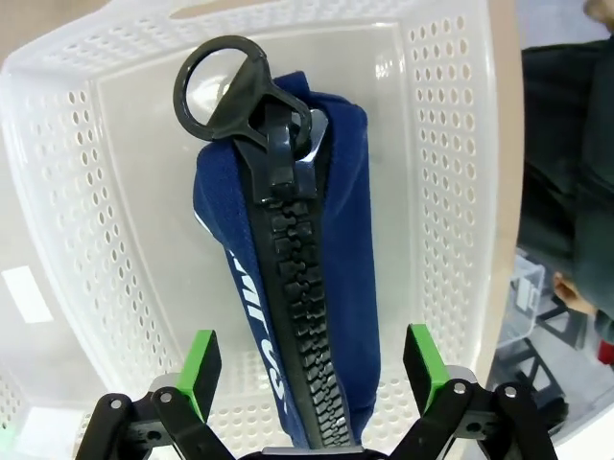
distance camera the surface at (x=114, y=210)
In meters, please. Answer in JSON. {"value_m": 0.188}
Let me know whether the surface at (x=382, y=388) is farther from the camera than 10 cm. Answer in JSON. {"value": true}
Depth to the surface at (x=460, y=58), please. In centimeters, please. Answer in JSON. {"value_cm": 13.4}
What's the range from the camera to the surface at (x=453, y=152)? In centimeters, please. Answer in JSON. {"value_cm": 16.3}
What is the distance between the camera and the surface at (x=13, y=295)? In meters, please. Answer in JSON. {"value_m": 0.205}
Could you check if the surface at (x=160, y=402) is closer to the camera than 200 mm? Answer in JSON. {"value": true}
